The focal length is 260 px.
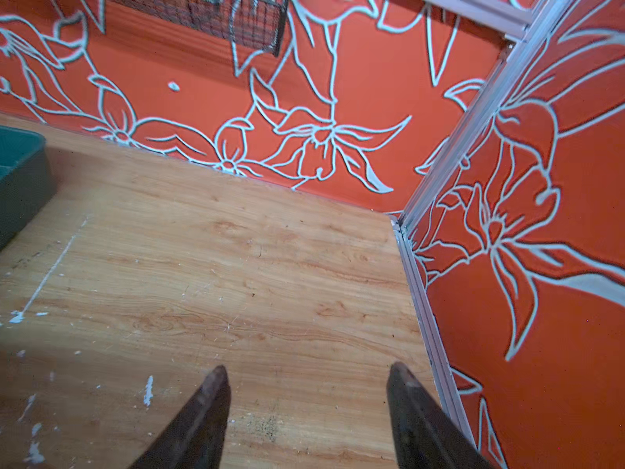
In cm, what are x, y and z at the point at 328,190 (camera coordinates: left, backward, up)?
(-3.8, -64.3, 10.1)

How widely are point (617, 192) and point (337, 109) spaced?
16.32 inches

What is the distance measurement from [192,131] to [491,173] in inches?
23.34

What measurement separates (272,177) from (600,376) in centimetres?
58.8

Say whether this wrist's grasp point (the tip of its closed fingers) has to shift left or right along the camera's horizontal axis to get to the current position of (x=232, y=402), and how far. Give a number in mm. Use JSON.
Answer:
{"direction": "left", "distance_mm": 90}

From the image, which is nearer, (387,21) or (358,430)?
(358,430)

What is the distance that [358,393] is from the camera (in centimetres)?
35.3

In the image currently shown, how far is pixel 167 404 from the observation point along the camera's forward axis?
0.949 ft

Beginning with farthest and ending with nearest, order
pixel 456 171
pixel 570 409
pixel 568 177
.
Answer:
pixel 456 171 → pixel 568 177 → pixel 570 409

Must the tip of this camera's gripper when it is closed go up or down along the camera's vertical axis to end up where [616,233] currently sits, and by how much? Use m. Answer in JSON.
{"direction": "up", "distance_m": 0.049}

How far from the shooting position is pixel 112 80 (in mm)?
501

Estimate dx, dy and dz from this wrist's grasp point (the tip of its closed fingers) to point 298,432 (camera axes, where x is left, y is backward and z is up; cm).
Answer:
(1.5, -21.1, -16.3)

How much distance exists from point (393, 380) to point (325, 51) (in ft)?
1.663

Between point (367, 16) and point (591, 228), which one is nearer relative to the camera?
point (591, 228)

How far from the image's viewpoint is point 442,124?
533mm

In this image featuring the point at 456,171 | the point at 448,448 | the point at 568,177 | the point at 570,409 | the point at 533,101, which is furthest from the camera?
the point at 456,171

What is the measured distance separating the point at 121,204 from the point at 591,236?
2.191 ft

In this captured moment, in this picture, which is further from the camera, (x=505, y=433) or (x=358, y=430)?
(x=505, y=433)

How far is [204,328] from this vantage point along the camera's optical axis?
35.3 centimetres

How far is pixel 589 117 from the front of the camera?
0.328m

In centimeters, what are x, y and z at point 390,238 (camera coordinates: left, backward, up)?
(-17.4, -59.3, -0.7)

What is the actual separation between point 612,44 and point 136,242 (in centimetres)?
68.4

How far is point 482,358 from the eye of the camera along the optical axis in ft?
1.365

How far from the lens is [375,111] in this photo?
1.710 ft

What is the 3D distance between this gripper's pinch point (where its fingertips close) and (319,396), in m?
0.281

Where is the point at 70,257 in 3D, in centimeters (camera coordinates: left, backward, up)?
(33.7, -36.4, -2.9)

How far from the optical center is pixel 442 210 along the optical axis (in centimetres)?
57.5
